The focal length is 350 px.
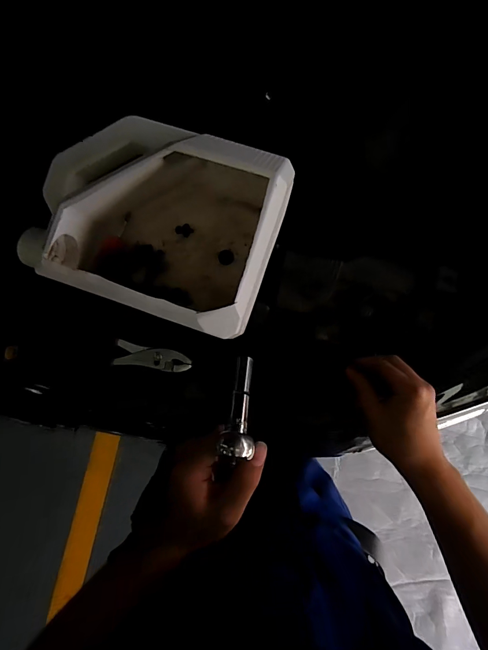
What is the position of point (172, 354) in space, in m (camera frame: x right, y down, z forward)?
(-0.094, 0.039, 0.458)

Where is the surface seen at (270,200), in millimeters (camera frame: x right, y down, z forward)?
(26, -125, 347)

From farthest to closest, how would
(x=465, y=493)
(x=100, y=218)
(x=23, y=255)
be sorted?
(x=100, y=218) > (x=23, y=255) > (x=465, y=493)

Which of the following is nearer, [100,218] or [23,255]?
[23,255]

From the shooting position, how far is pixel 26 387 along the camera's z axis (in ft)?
1.613

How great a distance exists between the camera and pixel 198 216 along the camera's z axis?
459 millimetres

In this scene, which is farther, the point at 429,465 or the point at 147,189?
the point at 147,189

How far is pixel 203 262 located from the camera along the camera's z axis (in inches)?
17.94

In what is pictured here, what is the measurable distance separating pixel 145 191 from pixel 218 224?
102 millimetres

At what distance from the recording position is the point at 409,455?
347 millimetres

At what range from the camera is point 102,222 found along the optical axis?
44.6cm

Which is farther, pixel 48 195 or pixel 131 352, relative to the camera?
pixel 131 352

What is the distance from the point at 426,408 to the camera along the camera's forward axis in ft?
1.126

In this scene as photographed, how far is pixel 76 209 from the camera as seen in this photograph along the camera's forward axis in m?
0.427

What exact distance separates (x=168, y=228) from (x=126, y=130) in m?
0.120

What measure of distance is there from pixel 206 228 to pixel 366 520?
1253mm

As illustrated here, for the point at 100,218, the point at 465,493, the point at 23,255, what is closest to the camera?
the point at 465,493

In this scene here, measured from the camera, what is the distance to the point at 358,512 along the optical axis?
1259 millimetres

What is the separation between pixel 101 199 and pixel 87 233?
47 mm

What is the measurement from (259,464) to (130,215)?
355mm

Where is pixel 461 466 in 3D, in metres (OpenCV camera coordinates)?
(0.774, 0.505, 1.234)

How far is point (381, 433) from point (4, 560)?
1.596 ft

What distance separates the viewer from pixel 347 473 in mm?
1285
